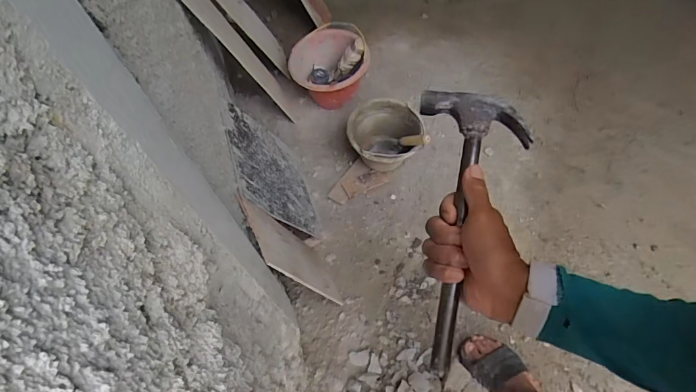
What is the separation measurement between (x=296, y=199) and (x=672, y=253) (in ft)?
4.331

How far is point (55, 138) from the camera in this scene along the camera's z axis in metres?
0.284

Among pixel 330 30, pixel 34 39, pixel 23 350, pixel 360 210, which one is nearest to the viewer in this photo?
pixel 23 350

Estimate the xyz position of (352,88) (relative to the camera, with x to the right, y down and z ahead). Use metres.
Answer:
(0.019, -0.424, 1.638)

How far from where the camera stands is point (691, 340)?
0.337m

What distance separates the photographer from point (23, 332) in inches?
8.06

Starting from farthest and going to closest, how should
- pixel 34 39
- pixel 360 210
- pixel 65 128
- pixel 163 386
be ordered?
1. pixel 360 210
2. pixel 163 386
3. pixel 65 128
4. pixel 34 39

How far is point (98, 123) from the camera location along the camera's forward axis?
1.080ft

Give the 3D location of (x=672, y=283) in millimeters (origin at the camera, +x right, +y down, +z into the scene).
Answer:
(1097, 296, 1399)

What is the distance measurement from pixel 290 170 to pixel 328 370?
27.15 inches

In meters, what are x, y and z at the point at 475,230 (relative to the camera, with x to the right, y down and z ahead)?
(0.126, 0.034, 0.410)

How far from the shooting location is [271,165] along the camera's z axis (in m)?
1.364

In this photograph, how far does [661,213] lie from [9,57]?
72.61 inches

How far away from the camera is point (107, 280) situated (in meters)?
0.299

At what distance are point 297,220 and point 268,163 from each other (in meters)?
0.209

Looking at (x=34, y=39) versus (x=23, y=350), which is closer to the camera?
(x=23, y=350)

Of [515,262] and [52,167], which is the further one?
[515,262]

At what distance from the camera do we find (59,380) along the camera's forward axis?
0.216 metres

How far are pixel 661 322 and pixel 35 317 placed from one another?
44.7 cm

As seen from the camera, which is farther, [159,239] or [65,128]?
[159,239]

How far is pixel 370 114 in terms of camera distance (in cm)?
159.4

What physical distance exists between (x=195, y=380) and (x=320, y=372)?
0.904 m

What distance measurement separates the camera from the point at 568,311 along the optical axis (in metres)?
0.358
